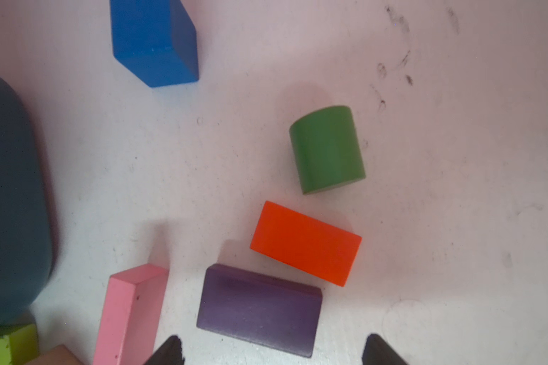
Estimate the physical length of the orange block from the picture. 2.0 inches
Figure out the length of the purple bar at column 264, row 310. 2.4 inches
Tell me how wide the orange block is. 1.0 inches
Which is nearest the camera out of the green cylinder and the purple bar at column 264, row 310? the green cylinder
